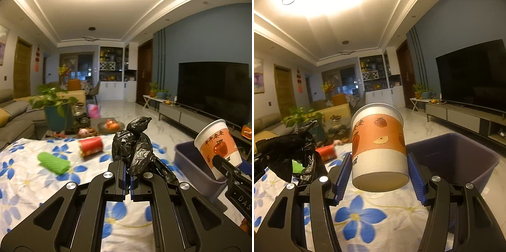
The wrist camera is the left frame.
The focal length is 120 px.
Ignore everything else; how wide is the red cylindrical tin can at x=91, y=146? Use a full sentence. Width-wise, the red cylindrical tin can at x=91, y=146 comes in at 60 mm.
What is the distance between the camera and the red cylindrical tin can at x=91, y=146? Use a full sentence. The red cylindrical tin can at x=91, y=146 sits 377 mm from the camera.
